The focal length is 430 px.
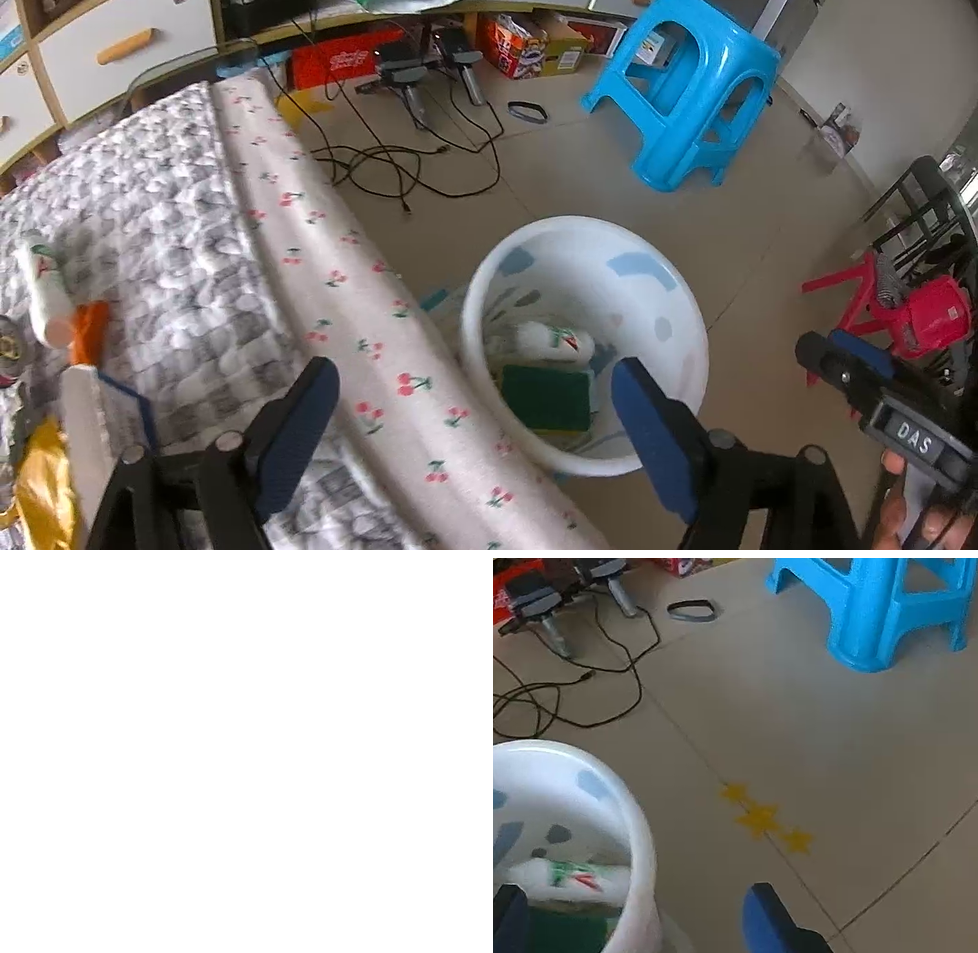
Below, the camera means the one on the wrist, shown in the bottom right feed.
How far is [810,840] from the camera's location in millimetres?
581

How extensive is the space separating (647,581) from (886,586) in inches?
22.26

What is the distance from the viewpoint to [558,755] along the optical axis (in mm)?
262

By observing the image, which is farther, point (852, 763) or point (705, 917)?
point (852, 763)

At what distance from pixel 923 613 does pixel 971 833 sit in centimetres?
41.6

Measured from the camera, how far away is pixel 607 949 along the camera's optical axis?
0.190 meters

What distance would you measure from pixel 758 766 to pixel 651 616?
43.9cm

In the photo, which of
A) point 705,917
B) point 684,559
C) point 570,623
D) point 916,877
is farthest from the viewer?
point 684,559

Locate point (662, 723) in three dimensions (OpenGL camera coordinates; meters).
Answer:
(-0.119, 0.053, -0.689)

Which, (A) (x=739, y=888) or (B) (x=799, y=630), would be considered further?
(B) (x=799, y=630)

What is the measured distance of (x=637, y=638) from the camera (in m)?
0.820

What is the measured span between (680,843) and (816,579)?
57.1 centimetres

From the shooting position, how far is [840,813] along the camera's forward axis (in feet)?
1.996

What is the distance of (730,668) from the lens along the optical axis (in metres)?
0.780

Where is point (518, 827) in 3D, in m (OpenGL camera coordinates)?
(-0.181, -0.060, -0.319)

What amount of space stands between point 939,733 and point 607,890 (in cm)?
65.2

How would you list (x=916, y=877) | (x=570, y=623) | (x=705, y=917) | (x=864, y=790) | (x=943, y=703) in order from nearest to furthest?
(x=705, y=917) < (x=916, y=877) < (x=864, y=790) < (x=943, y=703) < (x=570, y=623)

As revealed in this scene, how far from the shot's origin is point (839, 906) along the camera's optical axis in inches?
20.68

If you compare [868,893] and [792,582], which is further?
[792,582]

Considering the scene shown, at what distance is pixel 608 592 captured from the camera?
2.923 feet

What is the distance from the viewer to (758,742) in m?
0.678

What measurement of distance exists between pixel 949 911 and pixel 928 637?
620 millimetres

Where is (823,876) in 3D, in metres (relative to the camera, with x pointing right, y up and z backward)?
(0.123, -0.158, -0.550)
